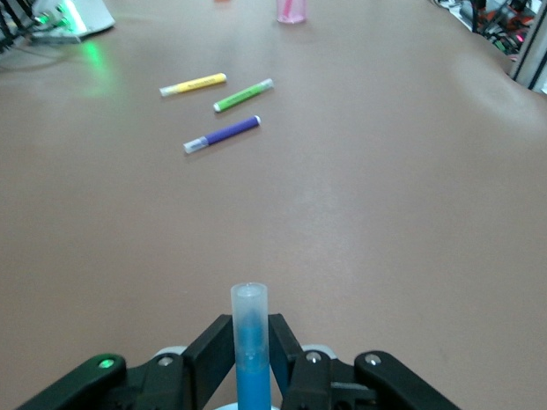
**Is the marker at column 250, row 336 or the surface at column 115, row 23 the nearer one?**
The nearer one is the marker at column 250, row 336.

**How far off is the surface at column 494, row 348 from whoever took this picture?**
It's 29 centimeters away.

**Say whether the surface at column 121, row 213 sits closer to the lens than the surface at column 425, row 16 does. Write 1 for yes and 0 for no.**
1

